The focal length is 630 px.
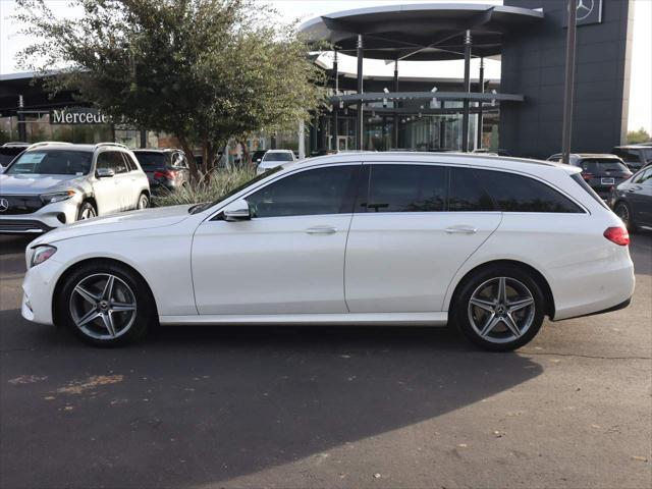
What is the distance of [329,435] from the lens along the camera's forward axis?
3.85 m

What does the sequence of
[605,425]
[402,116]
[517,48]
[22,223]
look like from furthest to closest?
[402,116]
[517,48]
[22,223]
[605,425]

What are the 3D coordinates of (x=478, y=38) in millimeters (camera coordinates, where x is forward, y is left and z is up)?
(40844, -9825, 13308)

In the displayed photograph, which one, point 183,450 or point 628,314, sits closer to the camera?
point 183,450

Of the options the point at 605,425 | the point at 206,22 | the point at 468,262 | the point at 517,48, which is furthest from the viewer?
the point at 517,48

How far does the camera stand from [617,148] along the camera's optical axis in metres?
20.7

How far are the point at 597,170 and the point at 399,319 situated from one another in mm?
13208

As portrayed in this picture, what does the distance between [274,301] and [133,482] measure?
7.12 ft

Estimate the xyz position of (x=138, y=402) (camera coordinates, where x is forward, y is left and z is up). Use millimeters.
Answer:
(4309, 1279, -1078)

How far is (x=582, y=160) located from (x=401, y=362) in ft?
44.0

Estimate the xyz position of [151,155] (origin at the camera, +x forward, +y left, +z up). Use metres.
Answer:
(17.16, 4.73, 2.42)

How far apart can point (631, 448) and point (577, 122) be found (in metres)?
35.7

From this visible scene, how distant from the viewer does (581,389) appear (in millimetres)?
4605

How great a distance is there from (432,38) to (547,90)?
8.51 metres

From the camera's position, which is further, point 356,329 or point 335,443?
point 356,329

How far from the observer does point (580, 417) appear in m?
4.14

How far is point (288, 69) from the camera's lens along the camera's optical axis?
43.2 feet

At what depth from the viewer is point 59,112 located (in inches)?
1591

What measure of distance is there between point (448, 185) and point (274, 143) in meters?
44.7

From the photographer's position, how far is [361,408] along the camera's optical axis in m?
4.24

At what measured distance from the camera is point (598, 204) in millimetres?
5359

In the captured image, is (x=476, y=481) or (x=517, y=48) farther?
(x=517, y=48)

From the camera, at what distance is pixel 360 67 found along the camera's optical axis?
38781 millimetres
